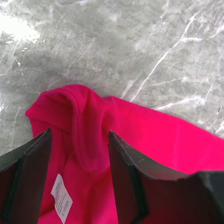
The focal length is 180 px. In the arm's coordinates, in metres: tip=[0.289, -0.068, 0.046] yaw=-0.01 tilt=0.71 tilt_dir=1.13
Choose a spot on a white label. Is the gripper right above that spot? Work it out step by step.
White label: at (60, 198)
Going straight down, the gripper lands at: (74, 128)
Offset right in the picture ≈ -0.015 m
Offset up in the picture ≈ -0.067 m
Picture right, in the arm's axes = (cos(yaw), sin(yaw)) = (cos(-0.01), sin(-0.01)) = (1.000, -0.010)
Picture up, in the arm's axes = (-sin(yaw), cos(yaw)) = (0.010, 1.000)
Move = offset right × picture right + offset up × picture up = -0.015 × (1.000, -0.010) + (-0.067) × (0.010, 1.000) = (-0.016, -0.067) m
New position = tip + move = (0.289, -0.068) + (-0.016, -0.067) = (0.273, -0.135) m
Length of the move = √((-0.016)² + (-0.067)²) = 0.069 m
Lined up (within 0.02 m)? 0.069 ≥ 0.02, so no
